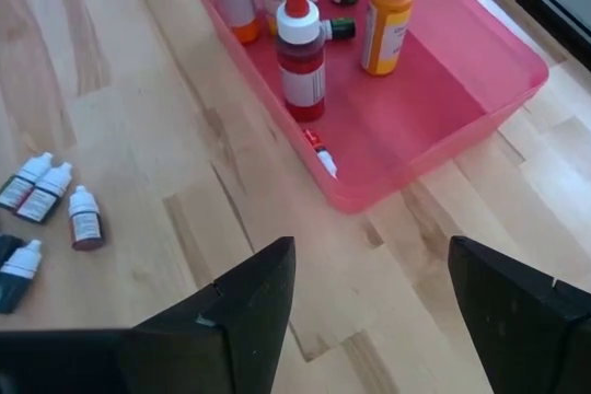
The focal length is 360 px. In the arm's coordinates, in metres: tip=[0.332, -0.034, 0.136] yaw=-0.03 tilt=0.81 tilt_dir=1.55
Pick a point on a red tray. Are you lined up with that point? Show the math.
Red tray: at (405, 118)
Going straight down, the gripper lands at: (363, 318)
Offset right in the picture ≈ 0.039 m
Offset up in the picture ≈ 0.166 m
Picture right, in the arm's axes = (cos(yaw), sin(yaw)) = (cos(-0.03), sin(-0.03)) = (1.000, -0.030)
Picture up, in the arm's axes = (-sin(yaw), cos(yaw)) = (0.030, 1.000)
Move = offset right × picture right + offset up × picture up = 0.039 × (1.000, -0.030) + 0.166 × (0.030, 1.000) = (0.044, 0.165) m
Target = tip + move = (0.332, -0.034) + (0.044, 0.165) = (0.376, 0.131) m
Length of the move = √(0.044² + 0.165²) = 0.171 m
Lined up (within 0.02 m)? 0.171 ≥ 0.02, so no
